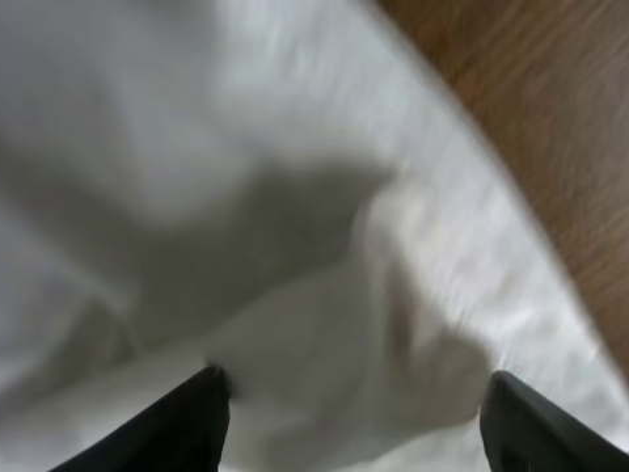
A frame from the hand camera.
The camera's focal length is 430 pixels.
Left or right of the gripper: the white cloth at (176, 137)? Left.
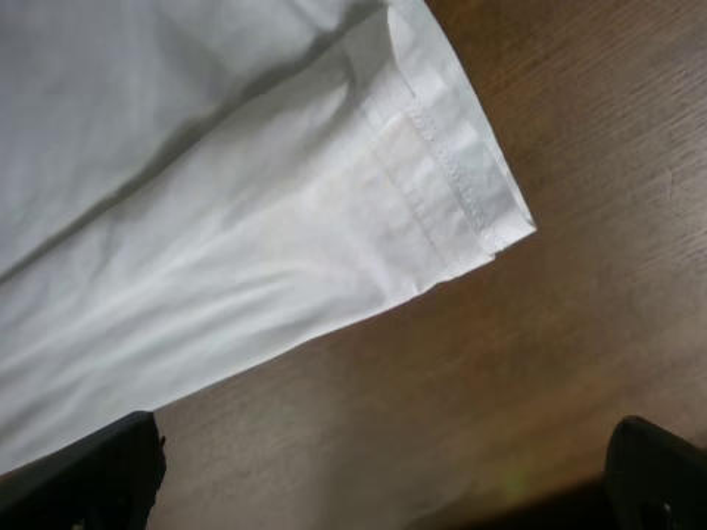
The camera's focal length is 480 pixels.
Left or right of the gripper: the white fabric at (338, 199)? Left.
